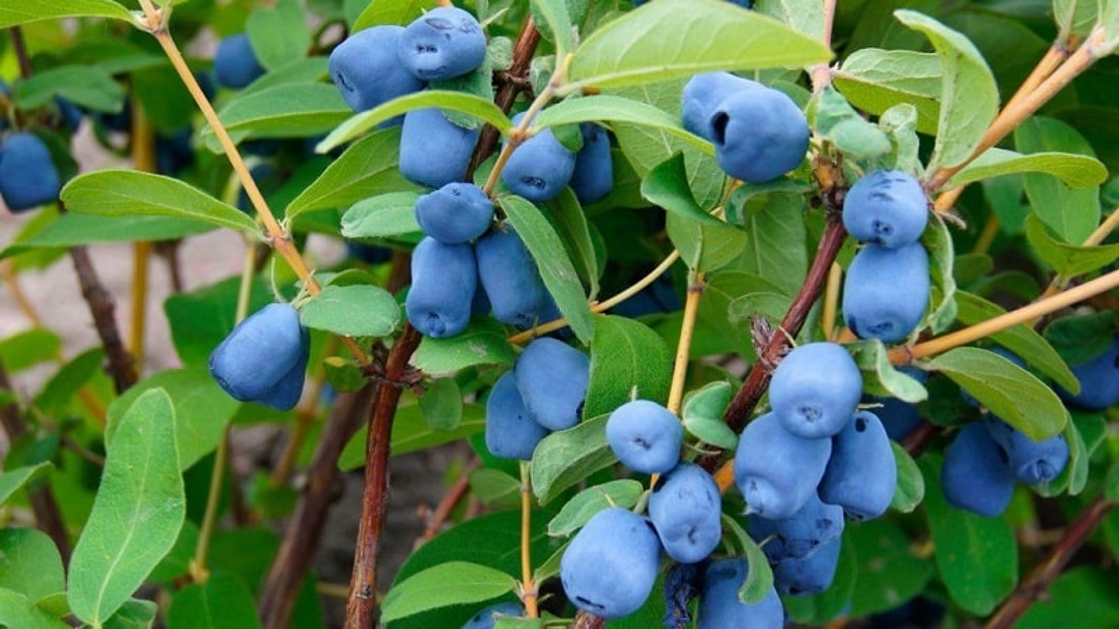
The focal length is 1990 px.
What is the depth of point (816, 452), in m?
0.270
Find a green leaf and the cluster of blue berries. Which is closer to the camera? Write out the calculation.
Green leaf: at (148, 199), depth ≈ 30.7 cm
Cluster of blue berries: at (886, 256), depth ≈ 26.6 cm
Compare the depths: 26.6 < 30.7
Closer to the camera: cluster of blue berries
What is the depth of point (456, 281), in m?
0.296
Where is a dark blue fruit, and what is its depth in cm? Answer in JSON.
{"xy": [611, 564], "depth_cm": 27.2}
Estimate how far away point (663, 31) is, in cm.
25.8
